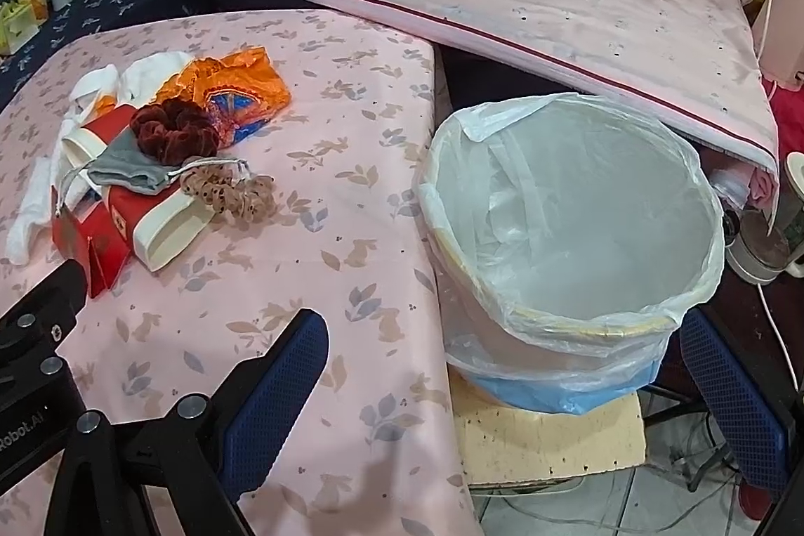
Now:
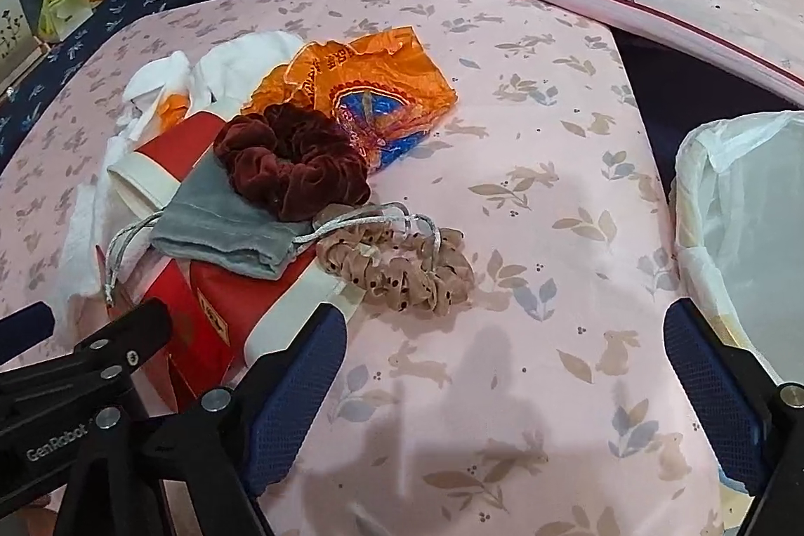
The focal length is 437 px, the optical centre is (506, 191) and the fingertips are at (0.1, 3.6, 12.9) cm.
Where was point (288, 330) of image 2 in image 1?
[158, 224]
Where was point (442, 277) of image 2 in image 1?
[249, 196]
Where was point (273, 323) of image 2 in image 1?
[150, 220]
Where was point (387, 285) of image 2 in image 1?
[212, 194]
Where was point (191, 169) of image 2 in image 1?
[114, 138]
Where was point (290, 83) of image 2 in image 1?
[179, 85]
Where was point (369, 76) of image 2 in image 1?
[233, 82]
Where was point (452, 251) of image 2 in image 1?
[260, 185]
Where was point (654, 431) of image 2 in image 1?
[378, 305]
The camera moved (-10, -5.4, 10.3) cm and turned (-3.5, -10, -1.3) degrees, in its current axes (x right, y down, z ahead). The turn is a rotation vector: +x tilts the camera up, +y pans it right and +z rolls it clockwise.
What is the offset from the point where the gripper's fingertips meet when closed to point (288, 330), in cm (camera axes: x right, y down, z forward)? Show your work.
In image 1: (158, 224)
Lens distortion: too large to triangulate
Depth ≈ 15.0 cm
Right of the camera ≈ -8.6 cm
Down from the camera ≈ 5.4 cm
From the fingertips = (right, down, depth) - fingertips = (-8.6, 5.4, 15.0) - (0.1, 3.6, 12.9) = (-8.7, 1.8, 2.1) cm
Between the fingers? no
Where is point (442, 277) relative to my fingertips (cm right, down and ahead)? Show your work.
In image 1: (249, 196)
Lens distortion: large, but it mostly cancels out here
Without the rotation = (249, 196) rotated by (3.5, 10, 1.3) degrees = (343, 165)
Parallax in y = 165 - 277 = -112 px
Pixels from centre = 165 - 191 = -26 px
Depth = (focal length * move down - pixels from centre * move ahead) / parallax = (437 * (-5.4) - (-26) * 10.3) / (-112) = (-2359.8 - (-267.8)) / (-112) = -2092 / (-112) = 18.7 cm
Right of the camera = (x - centre x) * depth / focal length = (442 - 506) * 18.7 / 437 = -2.7 cm
Down from the camera = (y - centre y) * depth / focal length = (277 - 191) * 18.7 / 437 = 3.7 cm
From the fingertips = (right, down, depth) - fingertips = (-2.7, 3.7, 18.7) - (0.1, 3.6, 12.9) = (-2.8, 0.1, 5.8) cm
Between the fingers? no
